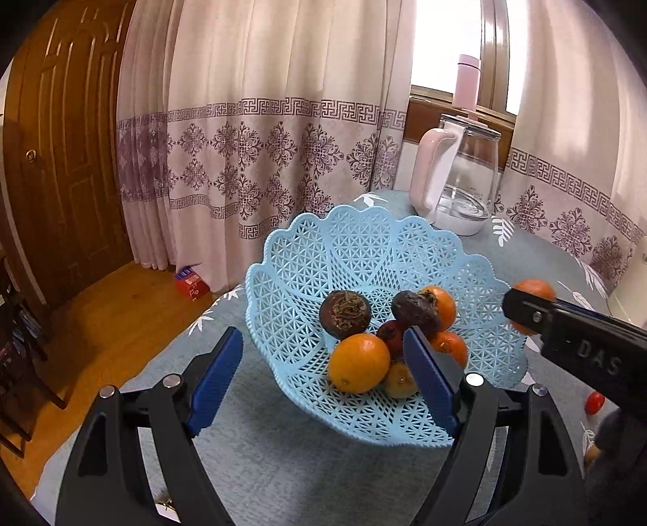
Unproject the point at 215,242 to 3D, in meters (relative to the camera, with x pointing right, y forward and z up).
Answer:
(-0.457, 1.011, 0.096)

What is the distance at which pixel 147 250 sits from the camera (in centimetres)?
122.4

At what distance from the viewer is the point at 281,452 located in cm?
11.3

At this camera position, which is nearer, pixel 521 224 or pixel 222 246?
pixel 521 224

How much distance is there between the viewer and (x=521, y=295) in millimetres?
110

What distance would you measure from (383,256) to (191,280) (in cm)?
118.0

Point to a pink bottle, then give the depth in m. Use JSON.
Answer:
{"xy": [467, 83], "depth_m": 0.406}

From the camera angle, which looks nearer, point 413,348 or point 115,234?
point 413,348

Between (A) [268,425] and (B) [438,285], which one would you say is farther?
(B) [438,285]

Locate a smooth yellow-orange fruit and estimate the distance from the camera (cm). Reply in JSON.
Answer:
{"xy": [359, 363], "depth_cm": 13.7}

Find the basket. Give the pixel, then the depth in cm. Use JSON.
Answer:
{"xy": [364, 243], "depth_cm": 24.7}

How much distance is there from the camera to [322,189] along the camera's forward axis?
659mm

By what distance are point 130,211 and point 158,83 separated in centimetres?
70.7

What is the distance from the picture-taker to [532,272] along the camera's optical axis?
0.294m

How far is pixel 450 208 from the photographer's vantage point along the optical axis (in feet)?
1.227

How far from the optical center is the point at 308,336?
17.9 cm

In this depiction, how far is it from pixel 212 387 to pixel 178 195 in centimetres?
112.7

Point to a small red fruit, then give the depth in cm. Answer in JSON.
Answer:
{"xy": [390, 335], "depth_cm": 16.5}

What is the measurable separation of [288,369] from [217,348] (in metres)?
0.053

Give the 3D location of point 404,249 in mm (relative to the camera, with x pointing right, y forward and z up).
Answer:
(86, 248, 16)

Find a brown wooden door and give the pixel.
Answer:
(61, 154)

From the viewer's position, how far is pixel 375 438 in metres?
0.092

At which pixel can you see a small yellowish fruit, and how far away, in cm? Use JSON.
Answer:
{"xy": [398, 380], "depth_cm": 14.3}
